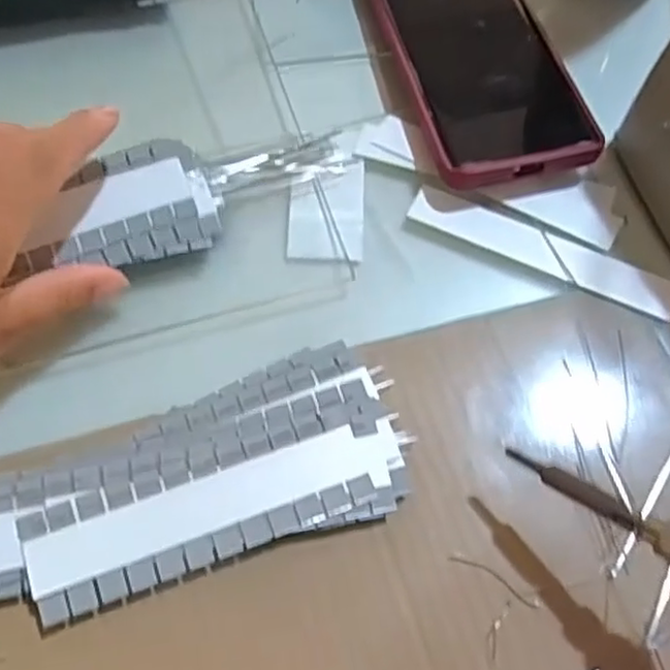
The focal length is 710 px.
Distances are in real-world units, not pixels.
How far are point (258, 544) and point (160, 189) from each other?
0.530 feet

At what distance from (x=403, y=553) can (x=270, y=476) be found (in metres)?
0.06

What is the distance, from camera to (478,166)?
1.075 feet

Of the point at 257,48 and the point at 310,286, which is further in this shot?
the point at 257,48

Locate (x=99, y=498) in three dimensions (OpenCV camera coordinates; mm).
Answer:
(-88, 61, 268)

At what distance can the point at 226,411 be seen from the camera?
0.29m

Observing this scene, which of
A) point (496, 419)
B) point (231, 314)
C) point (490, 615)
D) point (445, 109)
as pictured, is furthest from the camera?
point (445, 109)

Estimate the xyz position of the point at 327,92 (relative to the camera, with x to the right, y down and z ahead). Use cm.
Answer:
(-0.4, -12.8, 38.0)

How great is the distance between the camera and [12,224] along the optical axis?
263mm

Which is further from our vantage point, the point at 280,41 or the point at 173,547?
the point at 280,41

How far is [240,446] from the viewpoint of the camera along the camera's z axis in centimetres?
27.7

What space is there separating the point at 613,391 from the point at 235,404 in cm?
15.6

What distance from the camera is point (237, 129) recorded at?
369 millimetres

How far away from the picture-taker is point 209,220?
1.050 feet

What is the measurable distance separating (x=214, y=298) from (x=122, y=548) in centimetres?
11.9

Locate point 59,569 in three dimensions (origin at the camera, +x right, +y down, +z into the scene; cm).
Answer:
(-9.9, 8.4, 25.8)

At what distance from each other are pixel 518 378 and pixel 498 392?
1.1 cm

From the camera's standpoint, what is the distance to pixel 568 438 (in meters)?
0.28

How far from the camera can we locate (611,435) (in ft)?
0.94

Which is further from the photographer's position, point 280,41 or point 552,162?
point 280,41

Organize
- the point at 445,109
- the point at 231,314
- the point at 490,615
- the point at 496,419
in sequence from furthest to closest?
the point at 445,109, the point at 231,314, the point at 496,419, the point at 490,615

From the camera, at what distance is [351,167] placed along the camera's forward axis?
35.1 cm
